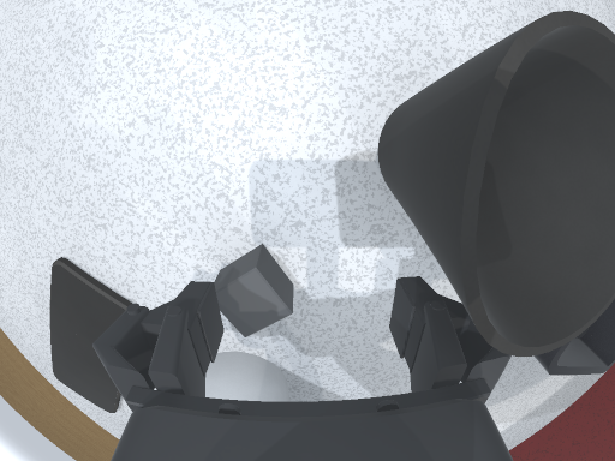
The camera's distance to the phone @ x=79, y=328 comes out to 14.6 centimetres.
Between the point at x=371, y=373 and the cup @ x=525, y=180, the one that comes first in depth is the cup @ x=525, y=180.
Measured point to point, the phone @ x=79, y=328 and the block @ x=254, y=292 are 14.0 centimetres apart.
The distance from the point at x=297, y=202 to the cup @ x=525, y=180 is 10.2 centimetres.
The depth of the block @ x=254, y=292 is 11.7 centimetres.
The estimated distance from the point at x=328, y=199 to the point at x=560, y=307 is 10.4 centimetres.
Seen from the camera, the point at x=328, y=199 lies at a depth of 13.3 centimetres.
A string stretched from the point at x=230, y=82 to the point at x=365, y=123 would measure 6.3 centimetres.
